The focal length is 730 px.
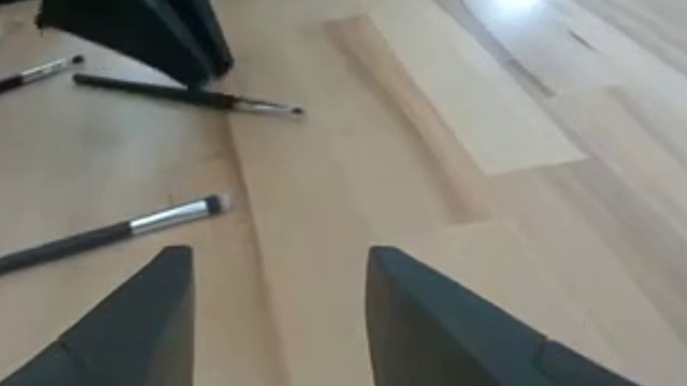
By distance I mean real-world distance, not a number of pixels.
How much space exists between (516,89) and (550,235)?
107mm

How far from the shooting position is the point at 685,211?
0.923ft

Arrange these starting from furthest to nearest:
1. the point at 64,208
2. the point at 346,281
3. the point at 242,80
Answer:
the point at 242,80 > the point at 64,208 > the point at 346,281

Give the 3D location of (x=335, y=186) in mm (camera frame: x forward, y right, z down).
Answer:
(300, -5, -3)

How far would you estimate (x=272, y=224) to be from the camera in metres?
0.282

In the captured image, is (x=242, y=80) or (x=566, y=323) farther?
(x=242, y=80)

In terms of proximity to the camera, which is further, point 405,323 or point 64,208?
point 64,208

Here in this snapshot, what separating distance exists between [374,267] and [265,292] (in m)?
0.152

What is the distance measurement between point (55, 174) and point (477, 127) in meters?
0.188

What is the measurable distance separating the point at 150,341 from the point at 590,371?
0.139 feet

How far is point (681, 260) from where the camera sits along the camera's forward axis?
0.260 m

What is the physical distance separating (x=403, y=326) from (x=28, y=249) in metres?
0.219

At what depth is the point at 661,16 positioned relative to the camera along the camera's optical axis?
0.412 metres

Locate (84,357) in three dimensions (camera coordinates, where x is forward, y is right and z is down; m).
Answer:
(0.067, -0.024, 0.016)

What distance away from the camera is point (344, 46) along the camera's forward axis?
0.406m

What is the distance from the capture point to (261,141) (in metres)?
0.331

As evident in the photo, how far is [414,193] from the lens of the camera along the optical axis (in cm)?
29.6

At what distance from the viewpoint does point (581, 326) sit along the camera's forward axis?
0.781 feet

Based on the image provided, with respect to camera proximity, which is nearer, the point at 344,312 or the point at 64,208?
the point at 344,312

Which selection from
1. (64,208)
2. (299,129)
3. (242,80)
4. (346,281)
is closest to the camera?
(346,281)

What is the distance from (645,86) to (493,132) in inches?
3.08

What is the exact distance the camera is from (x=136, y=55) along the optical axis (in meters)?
0.303

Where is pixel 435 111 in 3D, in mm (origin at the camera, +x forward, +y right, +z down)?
(344, 40, -37)
